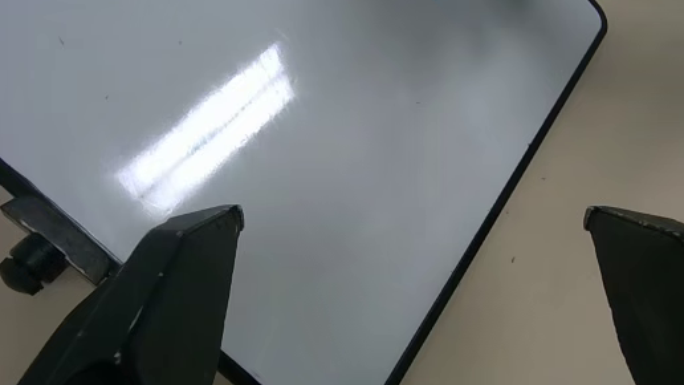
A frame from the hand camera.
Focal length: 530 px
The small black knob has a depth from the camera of 5.4 in.
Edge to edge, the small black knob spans 0.6 in.
